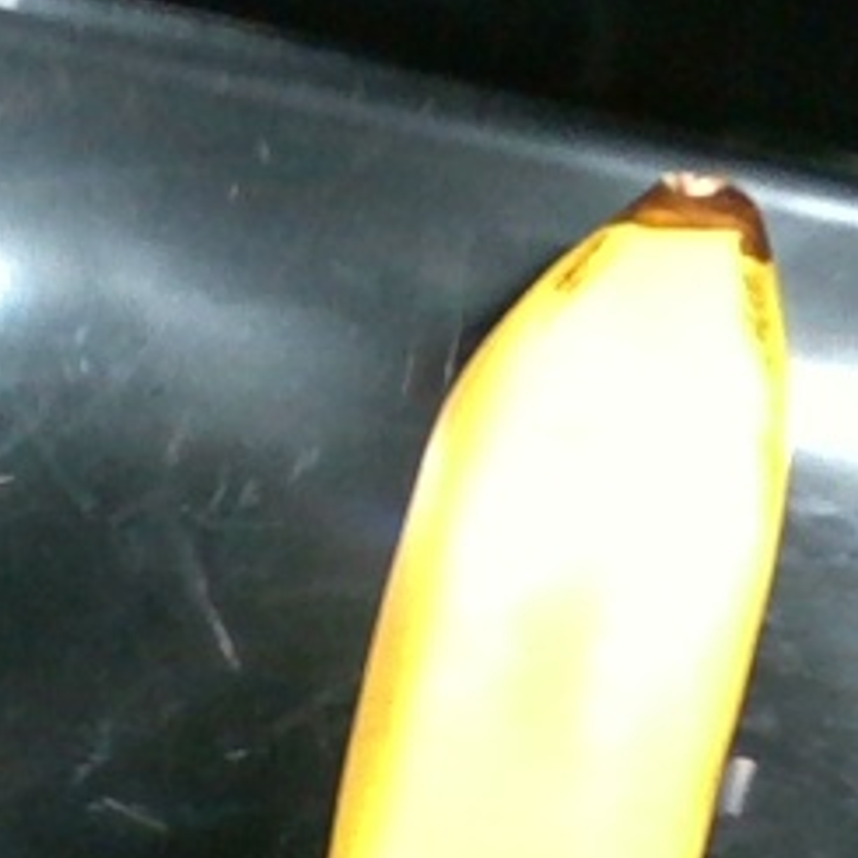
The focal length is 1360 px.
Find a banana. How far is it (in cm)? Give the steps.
Location: (579, 583)
Endpoints: (343, 777), (705, 842)
Span in pixels = √((705 - 343)² + (842 - 777)²) = 368 px
Physical span ≈ 3.5 cm
Depth = focal length · physical span / span in pixels = 1360 · 3.5 / 368 = 12.9 cm
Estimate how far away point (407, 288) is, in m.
0.16
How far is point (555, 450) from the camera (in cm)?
12.2
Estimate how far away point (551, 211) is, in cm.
16.0
